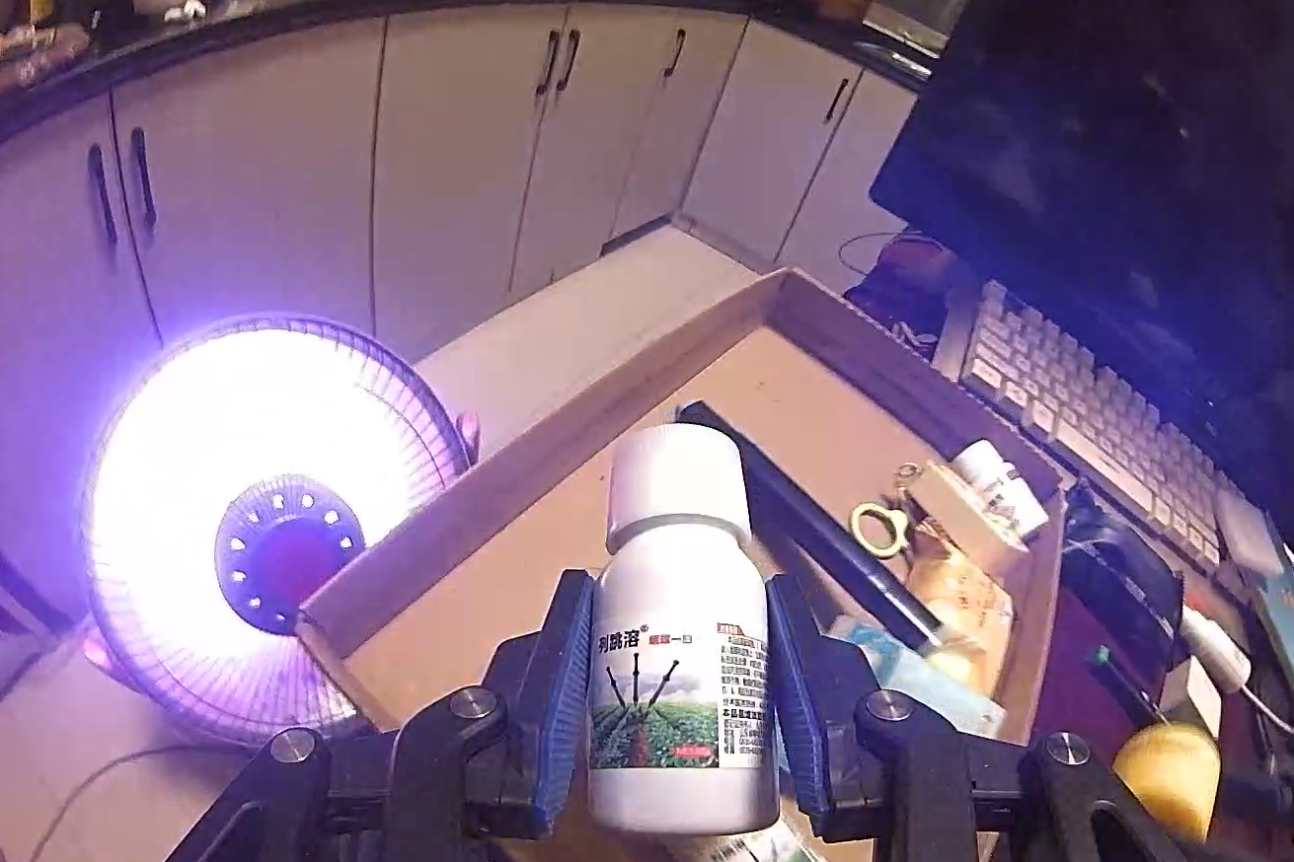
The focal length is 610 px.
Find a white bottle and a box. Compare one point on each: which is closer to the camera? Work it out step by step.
White bottle: at (679, 641), depth ≈ 9.6 cm
Box: at (891, 385), depth ≈ 32.1 cm
Compare the depths: 9.6 < 32.1
Closer: white bottle
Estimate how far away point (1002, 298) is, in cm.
41.4
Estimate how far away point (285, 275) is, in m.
0.737
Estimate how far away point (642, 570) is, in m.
0.106
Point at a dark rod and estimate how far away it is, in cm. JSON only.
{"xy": [822, 533], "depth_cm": 22.0}
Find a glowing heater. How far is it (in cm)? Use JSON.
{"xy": [269, 533], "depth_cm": 45.6}
